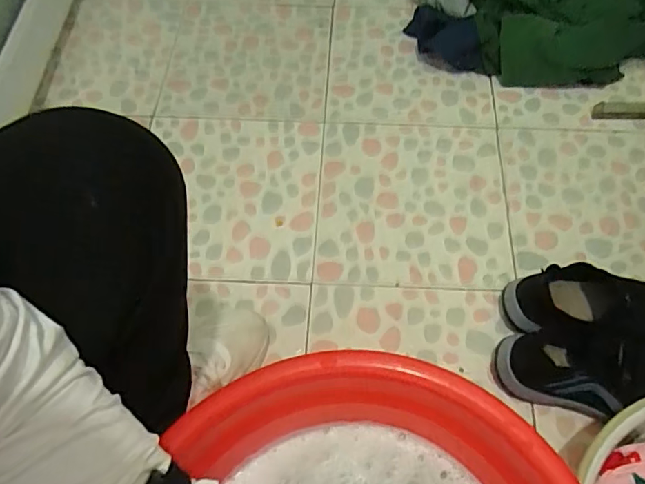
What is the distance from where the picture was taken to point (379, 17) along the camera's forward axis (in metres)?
0.974

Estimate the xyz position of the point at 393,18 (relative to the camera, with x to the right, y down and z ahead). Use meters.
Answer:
(0.143, -0.443, 0.979)

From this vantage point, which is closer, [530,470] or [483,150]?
[530,470]

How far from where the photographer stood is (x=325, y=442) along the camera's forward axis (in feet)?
1.916

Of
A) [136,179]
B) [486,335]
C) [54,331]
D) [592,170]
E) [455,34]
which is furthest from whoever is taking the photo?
[455,34]

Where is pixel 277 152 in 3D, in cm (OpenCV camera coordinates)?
(-7.2, -15.1, 84.7)

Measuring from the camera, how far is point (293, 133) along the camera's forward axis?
85.9 centimetres

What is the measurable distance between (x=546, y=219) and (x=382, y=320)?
1.003 feet

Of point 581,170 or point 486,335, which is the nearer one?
point 486,335

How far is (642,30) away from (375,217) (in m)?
0.604

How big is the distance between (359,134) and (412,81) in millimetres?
157

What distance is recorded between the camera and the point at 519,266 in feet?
2.429

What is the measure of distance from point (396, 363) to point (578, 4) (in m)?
0.712

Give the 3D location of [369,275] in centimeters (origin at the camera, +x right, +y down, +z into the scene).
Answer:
(7.1, 4.8, 74.8)

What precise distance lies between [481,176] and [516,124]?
0.134 meters

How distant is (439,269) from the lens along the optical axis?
740 millimetres

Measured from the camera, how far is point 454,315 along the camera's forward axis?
70.9 centimetres

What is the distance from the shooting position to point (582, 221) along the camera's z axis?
2.479ft

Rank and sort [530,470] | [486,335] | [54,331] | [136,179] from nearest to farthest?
[54,331]
[136,179]
[530,470]
[486,335]

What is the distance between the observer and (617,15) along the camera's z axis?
0.842 meters

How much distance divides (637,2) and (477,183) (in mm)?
464

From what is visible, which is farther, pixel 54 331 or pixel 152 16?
pixel 152 16

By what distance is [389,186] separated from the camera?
79.9cm
